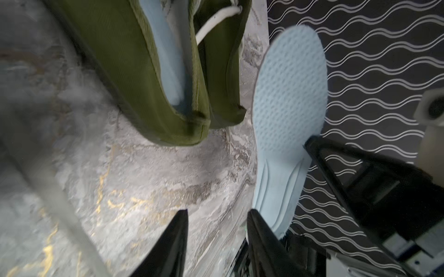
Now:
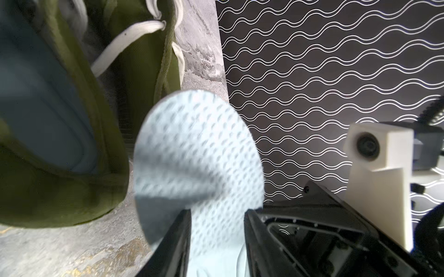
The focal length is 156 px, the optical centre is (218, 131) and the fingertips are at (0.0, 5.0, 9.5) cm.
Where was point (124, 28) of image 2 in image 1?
[214, 13]
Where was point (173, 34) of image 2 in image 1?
[247, 16]
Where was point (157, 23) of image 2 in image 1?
[235, 8]
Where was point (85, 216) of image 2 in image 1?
[186, 140]
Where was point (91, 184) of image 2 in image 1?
[188, 122]
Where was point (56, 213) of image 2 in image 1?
[170, 132]
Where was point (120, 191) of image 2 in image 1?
[206, 129]
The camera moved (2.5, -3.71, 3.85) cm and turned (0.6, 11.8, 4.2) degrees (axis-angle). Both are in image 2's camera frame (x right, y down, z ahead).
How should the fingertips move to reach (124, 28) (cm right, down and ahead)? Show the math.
Same point in image 1: (214, 13)
Lens distortion: small
Corrected for the turn = (214, 13) rotated by (-0.6, -11.8, -4.2) degrees = (172, 14)
Disparity in x = 172 - 124 = 48 px
Pixels from centre = 172 - 218 = -46 px
Depth = (focal length * move right - pixels from centre * move ahead) / disparity = (156 * 2.5 - (-46) * 3.85) / 48 = (390 - (-177.1)) / 48 = 567.1 / 48 = 11.8 cm
Right of the camera: about -7.1 cm
Down from the camera: about -7.3 cm
From the fingertips = (right, down, depth) - fingertips = (-7.1, -7.3, 11.8) - (0.0, 5.0, 9.5) = (-7.1, -12.3, 2.3) cm
Would closing now pinch that exact spot? no
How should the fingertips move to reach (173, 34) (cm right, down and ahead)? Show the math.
Same point in image 1: (247, 16)
Lens distortion: small
Corrected for the turn = (247, 16) rotated by (-0.6, -11.8, -4.2) degrees = (206, 19)
Disparity in x = 206 - 173 = 33 px
Pixels from centre = 206 - 218 = -12 px
Depth = (focal length * move right - pixels from centre * move ahead) / disparity = (156 * 2.5 - (-12) * 3.85) / 33 = (390 - (-46.2)) / 33 = 436.2 / 33 = 13.2 cm
Right of the camera: about -3.8 cm
Down from the camera: about -7.7 cm
From the fingertips = (right, down, depth) - fingertips = (-3.8, -7.7, 13.2) - (0.0, 5.0, 9.5) = (-3.8, -12.7, 3.7) cm
Would closing now pinch that exact spot? no
